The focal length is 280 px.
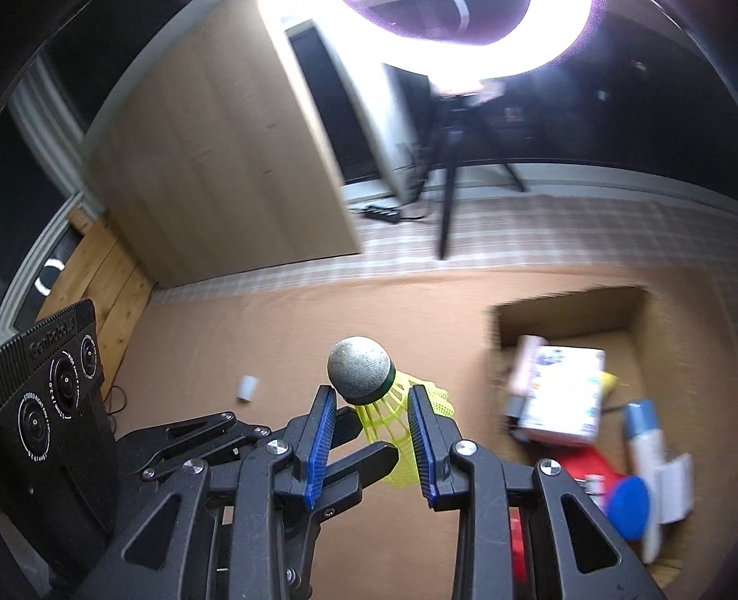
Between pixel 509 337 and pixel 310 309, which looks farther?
pixel 310 309

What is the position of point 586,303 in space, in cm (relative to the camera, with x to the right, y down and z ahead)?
(18.3, -1.4, 19.2)

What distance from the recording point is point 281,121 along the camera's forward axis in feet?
0.86

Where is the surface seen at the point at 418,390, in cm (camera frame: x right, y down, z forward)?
(1.9, 2.9, 11.2)

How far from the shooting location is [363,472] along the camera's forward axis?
0.10 metres

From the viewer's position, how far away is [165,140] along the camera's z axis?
283 mm

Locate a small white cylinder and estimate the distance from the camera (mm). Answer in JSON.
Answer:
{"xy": [247, 389], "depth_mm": 319}

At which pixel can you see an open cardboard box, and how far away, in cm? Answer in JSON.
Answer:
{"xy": [572, 314], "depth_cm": 20.4}

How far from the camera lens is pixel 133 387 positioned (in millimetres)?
432

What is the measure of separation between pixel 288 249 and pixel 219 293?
0.17 m

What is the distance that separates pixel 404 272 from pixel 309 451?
29.3 cm

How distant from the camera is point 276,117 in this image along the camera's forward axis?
0.26 m

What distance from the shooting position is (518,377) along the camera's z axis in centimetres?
20.1

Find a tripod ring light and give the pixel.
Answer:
[449, 203]

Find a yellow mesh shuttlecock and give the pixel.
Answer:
[360,369]

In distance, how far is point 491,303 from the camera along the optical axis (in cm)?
28.0

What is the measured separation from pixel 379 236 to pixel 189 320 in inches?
15.03

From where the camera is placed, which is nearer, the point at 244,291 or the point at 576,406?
the point at 576,406

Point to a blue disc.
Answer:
(629,505)

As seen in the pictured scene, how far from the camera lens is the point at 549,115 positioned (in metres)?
0.28

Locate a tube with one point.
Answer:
(643,438)

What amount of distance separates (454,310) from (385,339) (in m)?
0.08

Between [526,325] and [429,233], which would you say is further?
[429,233]
